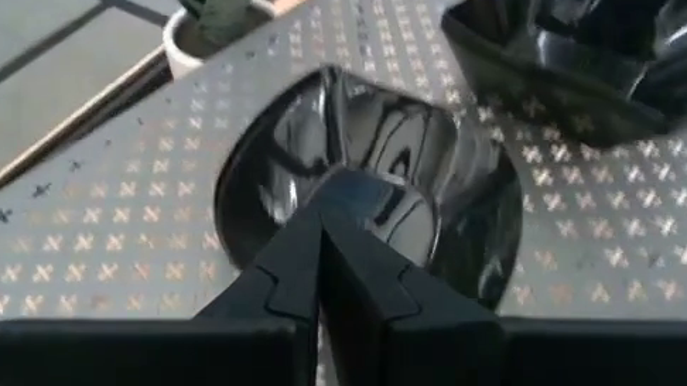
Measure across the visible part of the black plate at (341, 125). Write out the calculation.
Physical size ~ 9.8 cm
Edges: (230, 158), (520, 205)
Size in the image = sqrt((520 - 230)**2 + (205 - 158)**2) = 294 px
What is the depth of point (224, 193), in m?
0.15
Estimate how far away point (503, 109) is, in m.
0.19
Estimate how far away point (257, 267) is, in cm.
7.3
